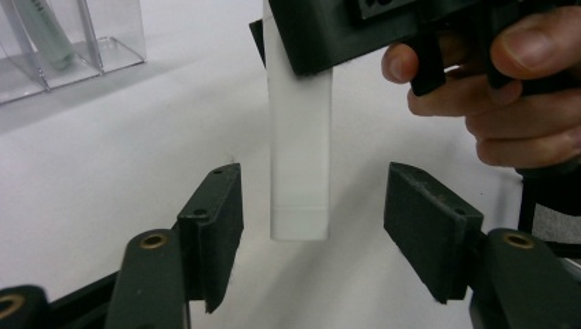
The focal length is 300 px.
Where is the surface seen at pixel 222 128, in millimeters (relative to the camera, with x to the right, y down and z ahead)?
(-52, -28, 232)

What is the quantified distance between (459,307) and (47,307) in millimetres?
188

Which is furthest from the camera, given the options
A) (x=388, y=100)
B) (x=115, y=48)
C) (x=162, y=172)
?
(x=388, y=100)

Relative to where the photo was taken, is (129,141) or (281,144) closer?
(281,144)

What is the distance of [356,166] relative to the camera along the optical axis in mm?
232

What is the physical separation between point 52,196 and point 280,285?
134 mm

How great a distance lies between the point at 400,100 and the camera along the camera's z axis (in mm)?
323

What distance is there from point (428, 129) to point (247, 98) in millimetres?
179

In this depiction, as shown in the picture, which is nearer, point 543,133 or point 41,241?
point 543,133

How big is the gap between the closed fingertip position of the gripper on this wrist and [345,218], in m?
0.090

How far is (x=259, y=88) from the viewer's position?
0.283m

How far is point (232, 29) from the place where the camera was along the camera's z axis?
1.185 ft

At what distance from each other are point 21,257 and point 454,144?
0.325 meters

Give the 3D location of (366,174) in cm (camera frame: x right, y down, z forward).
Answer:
(6.0, 0.8, 22.8)

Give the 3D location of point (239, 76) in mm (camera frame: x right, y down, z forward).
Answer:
(-49, -86, 291)

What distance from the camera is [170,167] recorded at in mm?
194

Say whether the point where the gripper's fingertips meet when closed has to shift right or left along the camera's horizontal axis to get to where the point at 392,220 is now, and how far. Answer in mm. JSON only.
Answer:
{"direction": "right", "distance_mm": 24}

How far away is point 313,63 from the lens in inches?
3.41

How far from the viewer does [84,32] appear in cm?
21.4

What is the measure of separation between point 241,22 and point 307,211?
1.146 feet

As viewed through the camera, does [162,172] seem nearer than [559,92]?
No

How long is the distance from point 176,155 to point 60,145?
0.070 metres

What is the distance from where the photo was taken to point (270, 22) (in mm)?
89

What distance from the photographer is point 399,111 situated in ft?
1.005

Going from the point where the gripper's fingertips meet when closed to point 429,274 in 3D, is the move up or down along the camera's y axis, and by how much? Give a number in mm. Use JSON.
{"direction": "down", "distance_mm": 23}

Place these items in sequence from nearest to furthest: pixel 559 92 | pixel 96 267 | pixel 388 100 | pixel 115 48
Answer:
pixel 559 92, pixel 96 267, pixel 115 48, pixel 388 100

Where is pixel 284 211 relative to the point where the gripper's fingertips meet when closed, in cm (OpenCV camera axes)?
(-1.2, 1.0, -0.9)
